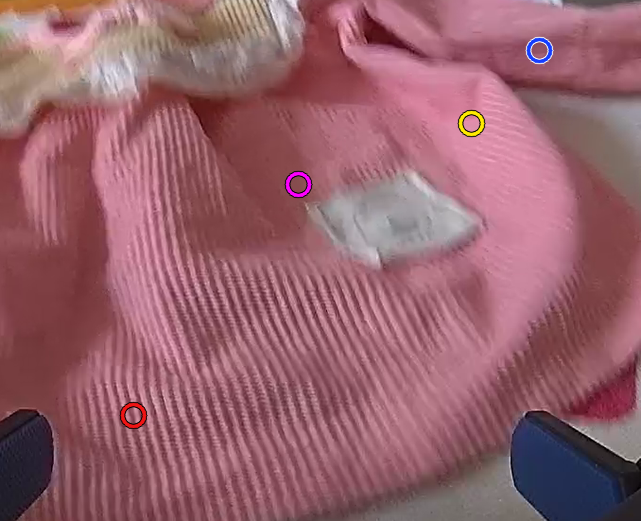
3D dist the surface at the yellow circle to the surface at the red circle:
185 millimetres.
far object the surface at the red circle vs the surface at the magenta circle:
The surface at the magenta circle.
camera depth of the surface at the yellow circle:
292 millimetres.
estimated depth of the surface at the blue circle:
317 millimetres.
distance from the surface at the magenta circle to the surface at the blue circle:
140 millimetres.
